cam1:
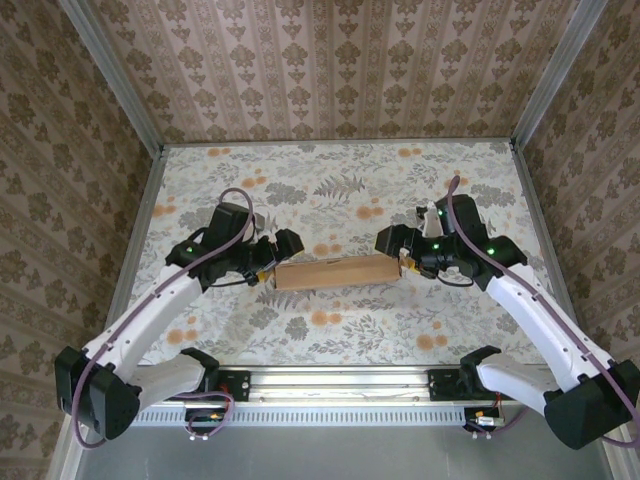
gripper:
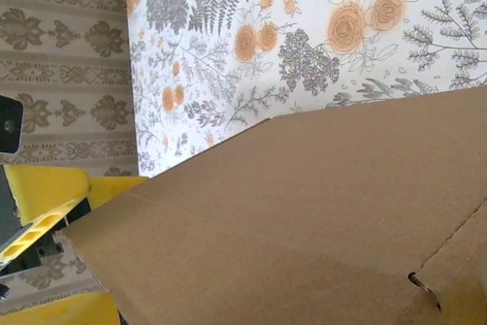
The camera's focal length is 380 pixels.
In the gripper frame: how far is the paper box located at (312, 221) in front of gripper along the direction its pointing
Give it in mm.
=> 49 millimeters
